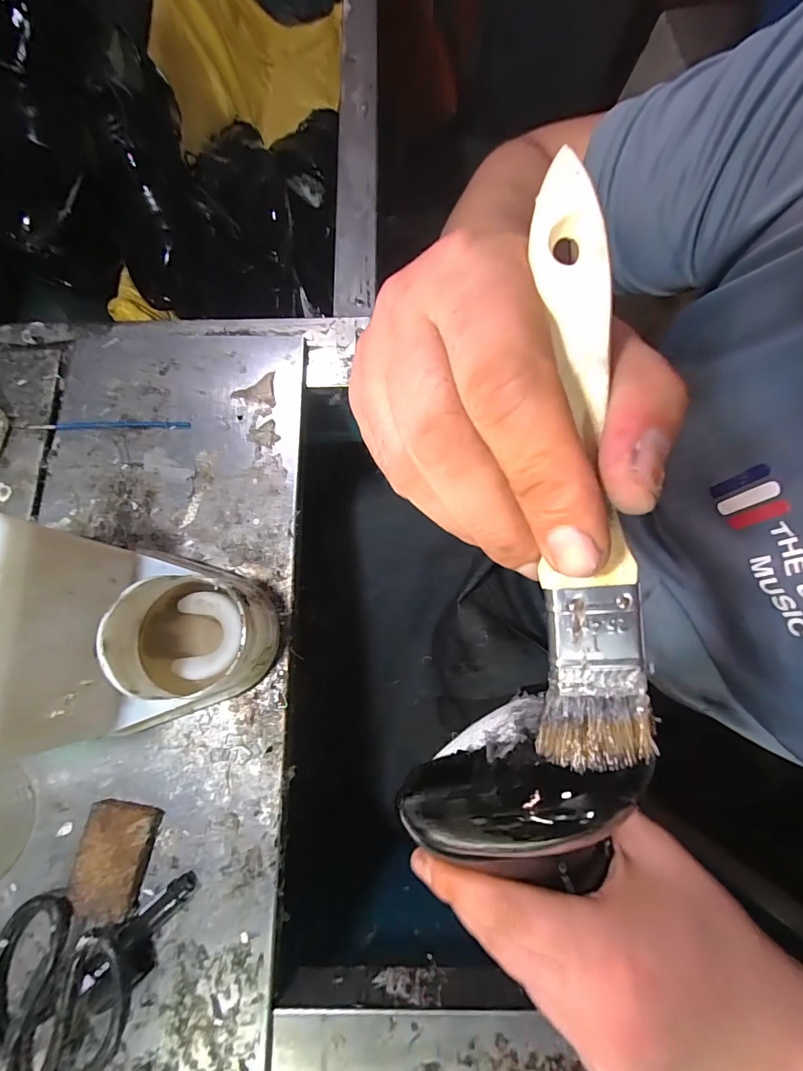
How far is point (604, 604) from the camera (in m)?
0.101
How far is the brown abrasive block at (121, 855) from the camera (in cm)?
30.9
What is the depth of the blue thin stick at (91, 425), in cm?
40.0
